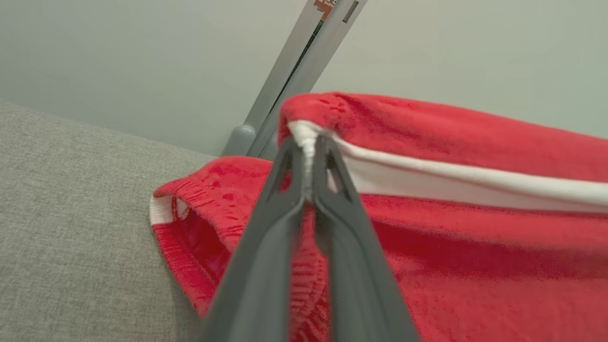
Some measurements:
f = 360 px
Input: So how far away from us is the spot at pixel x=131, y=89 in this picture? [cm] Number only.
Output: 51.7
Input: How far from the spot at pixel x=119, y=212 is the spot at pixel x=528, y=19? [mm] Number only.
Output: 636
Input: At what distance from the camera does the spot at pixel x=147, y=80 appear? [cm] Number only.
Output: 51.2
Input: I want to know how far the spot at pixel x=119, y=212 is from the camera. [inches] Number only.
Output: 8.5
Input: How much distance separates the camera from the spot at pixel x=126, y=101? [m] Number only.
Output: 0.527
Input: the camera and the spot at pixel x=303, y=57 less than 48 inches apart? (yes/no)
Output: Yes
